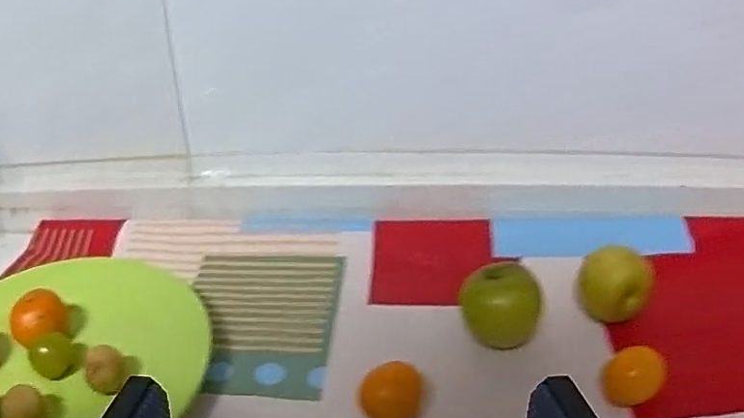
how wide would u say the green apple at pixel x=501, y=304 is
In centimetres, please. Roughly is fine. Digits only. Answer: 5
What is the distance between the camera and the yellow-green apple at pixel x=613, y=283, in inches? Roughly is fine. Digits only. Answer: 13
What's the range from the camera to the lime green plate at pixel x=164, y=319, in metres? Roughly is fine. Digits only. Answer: 0.36
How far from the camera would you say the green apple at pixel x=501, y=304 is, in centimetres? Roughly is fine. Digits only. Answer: 32
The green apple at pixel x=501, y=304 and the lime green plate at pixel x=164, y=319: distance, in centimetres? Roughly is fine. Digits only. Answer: 21
